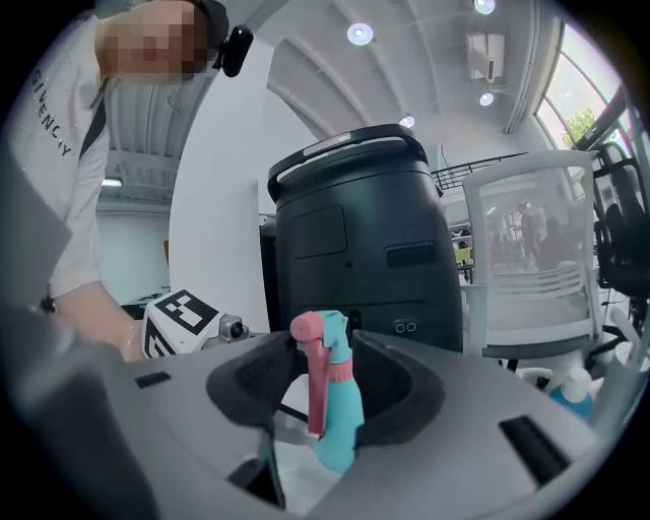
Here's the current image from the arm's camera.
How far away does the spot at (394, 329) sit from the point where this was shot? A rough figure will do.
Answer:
~32 centimeters
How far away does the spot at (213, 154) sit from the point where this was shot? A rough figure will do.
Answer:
~33 centimeters
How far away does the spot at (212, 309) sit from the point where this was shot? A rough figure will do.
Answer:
~15 centimeters
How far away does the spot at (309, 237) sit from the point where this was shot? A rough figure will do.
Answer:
~41 centimeters
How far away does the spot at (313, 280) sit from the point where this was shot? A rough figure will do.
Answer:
~40 centimeters
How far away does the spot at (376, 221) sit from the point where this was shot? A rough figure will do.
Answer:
~34 centimeters
